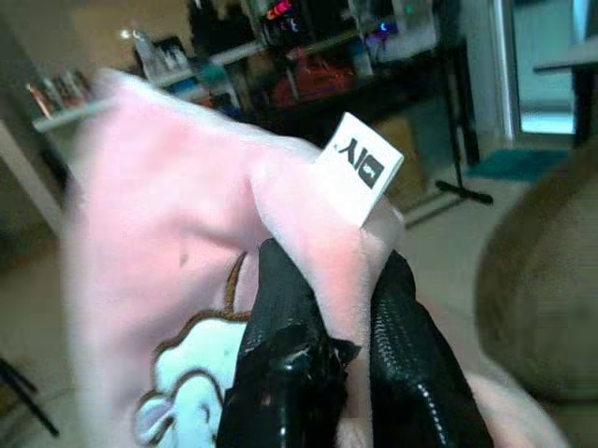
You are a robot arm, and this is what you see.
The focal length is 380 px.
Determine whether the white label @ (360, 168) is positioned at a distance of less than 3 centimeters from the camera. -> No.
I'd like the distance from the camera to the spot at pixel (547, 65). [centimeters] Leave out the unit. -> 83.1
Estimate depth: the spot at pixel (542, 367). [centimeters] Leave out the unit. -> 52.1
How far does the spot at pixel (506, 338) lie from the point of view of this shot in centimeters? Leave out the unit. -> 53.2
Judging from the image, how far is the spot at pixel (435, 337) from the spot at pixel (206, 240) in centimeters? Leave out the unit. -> 7.9
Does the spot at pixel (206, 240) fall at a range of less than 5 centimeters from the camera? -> No.
